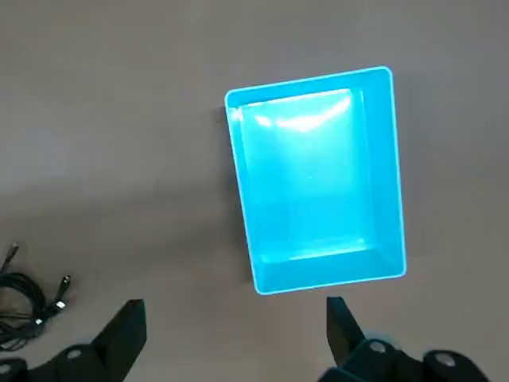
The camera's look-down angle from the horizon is 81°.
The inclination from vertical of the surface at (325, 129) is 90°.
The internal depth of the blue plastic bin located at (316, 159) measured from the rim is 3.8 in.
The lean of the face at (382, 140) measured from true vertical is 3°.
